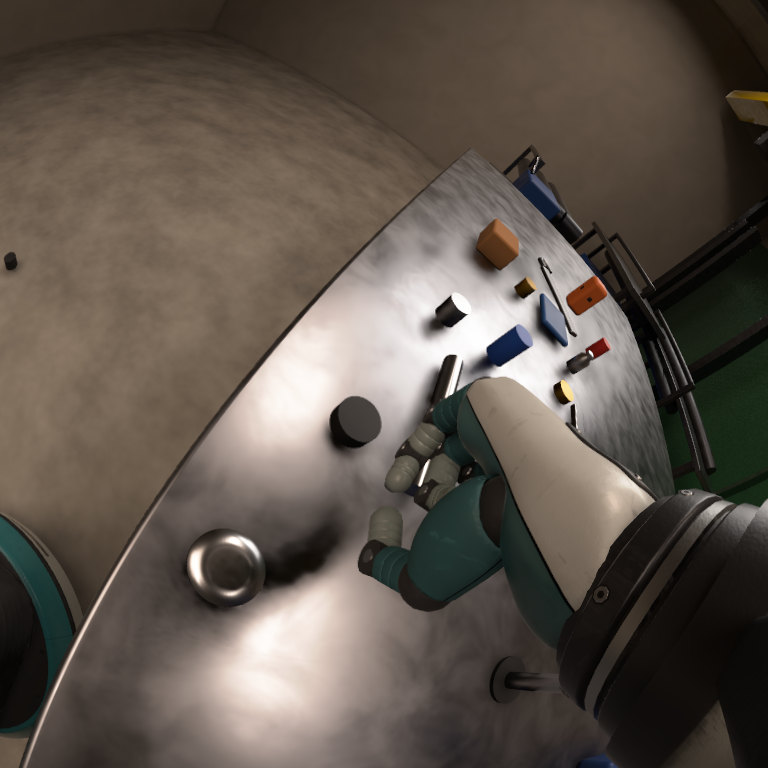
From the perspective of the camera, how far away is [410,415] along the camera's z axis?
289 mm

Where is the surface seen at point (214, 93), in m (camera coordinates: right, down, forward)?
(-1.331, -2.281, 1.905)

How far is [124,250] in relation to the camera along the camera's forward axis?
104.4 centimetres

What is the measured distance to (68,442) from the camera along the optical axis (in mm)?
706

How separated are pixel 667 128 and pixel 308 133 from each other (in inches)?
147.85

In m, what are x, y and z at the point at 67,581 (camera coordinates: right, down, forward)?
(-0.749, 0.467, 0.507)

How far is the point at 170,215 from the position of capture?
1.24m

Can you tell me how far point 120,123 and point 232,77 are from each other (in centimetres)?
161.1

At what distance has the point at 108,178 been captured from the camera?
1104 mm

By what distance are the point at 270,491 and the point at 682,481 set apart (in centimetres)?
334.3

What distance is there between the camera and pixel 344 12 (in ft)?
8.02

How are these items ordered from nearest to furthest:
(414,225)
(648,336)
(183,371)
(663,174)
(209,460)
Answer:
(209,460) → (414,225) → (183,371) → (648,336) → (663,174)

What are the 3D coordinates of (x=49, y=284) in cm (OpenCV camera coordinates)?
(-116.2, -34.6, 81.0)

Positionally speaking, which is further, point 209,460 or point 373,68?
point 373,68

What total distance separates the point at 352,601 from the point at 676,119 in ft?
15.66

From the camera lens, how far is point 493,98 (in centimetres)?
283.7

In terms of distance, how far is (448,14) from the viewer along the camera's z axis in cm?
224.7

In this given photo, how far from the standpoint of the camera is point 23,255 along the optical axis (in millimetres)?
761

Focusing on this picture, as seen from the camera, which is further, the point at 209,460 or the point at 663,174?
the point at 663,174

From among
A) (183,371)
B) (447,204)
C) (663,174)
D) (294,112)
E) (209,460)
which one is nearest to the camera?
(209,460)

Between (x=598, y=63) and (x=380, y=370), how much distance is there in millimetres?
4375

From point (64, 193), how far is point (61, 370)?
0.91 meters

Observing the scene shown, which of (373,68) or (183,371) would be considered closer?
(183,371)
